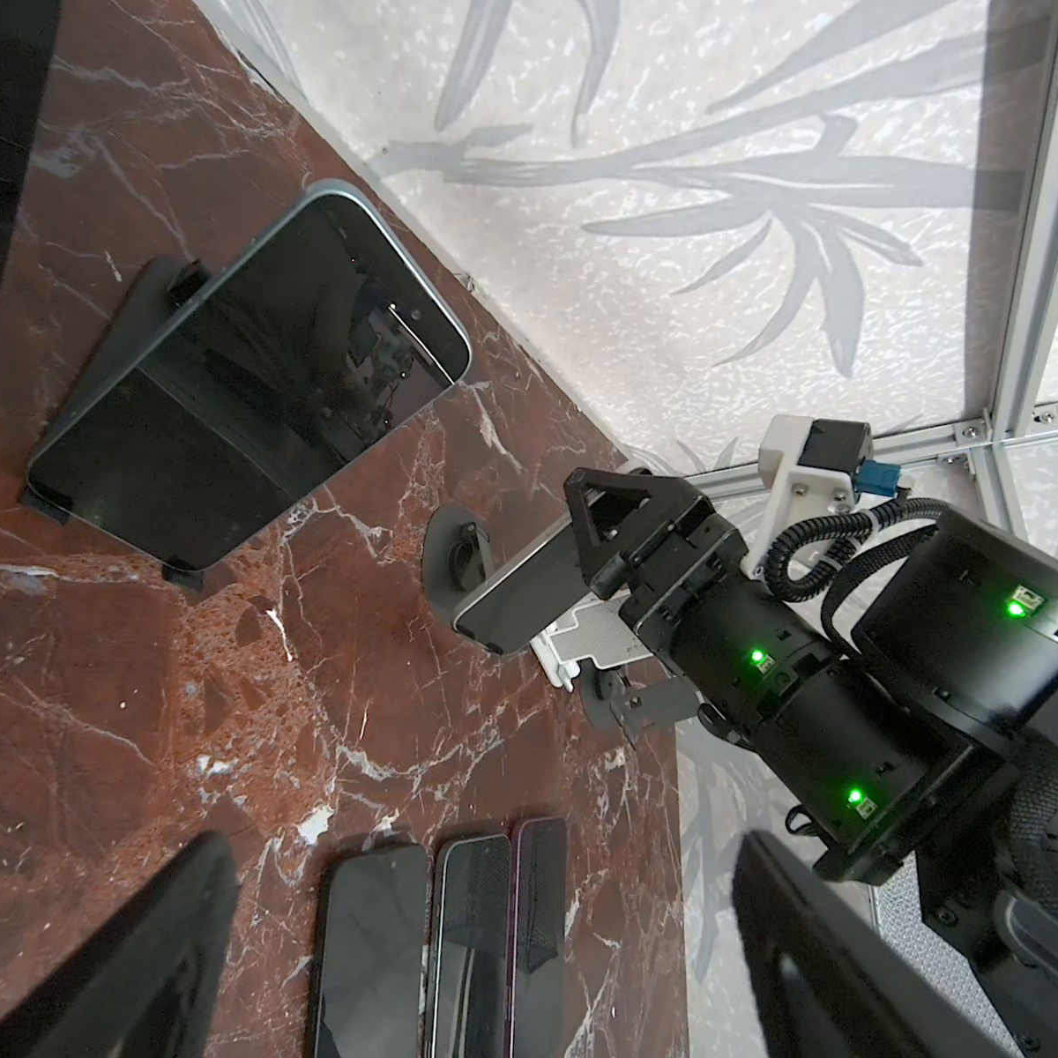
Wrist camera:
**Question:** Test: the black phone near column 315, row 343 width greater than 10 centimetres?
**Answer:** Nope

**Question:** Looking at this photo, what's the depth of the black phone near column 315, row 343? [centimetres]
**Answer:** About 18.6 centimetres

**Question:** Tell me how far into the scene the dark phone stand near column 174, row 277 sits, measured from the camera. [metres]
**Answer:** About 0.266 metres

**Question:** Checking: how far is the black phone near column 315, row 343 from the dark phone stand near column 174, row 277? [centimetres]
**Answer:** About 12.9 centimetres

